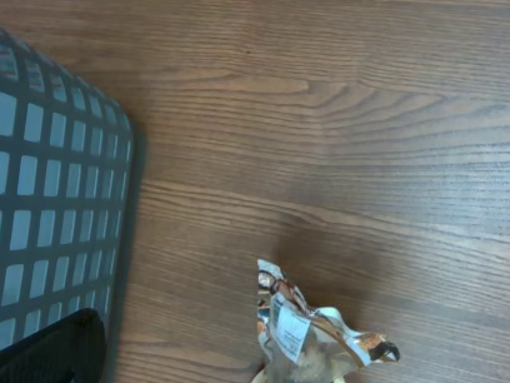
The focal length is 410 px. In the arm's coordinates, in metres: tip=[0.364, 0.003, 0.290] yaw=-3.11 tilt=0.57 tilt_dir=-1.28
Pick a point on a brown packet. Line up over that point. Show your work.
Brown packet: pixel (314, 349)
Where the gripper would land: (361, 253)
Gap right in the picture ≈ -0.032 m
Gap up in the picture ≈ -0.066 m
Picture right, in the arm's axes = (cos(yaw), sin(yaw)) = (cos(-3.11), sin(-3.11)) = (-1.000, -0.032)
Picture up, in the arm's axes = (-sin(yaw), cos(yaw)) = (0.032, -1.000)
Move = gap right * picture right + gap up * picture up = -0.032 * (-1.000, -0.032) + (-0.066) * (0.032, -1.000) = (0.030, 0.067) m
Goal = tip + move = (0.364, 0.003) + (0.030, 0.067) = (0.394, 0.070) m
Length of the move = sqrt(0.030^2 + 0.067^2) = 0.073 m
Lined up to begin with (within 0.02 m)? 0.073 >= 0.02, so no
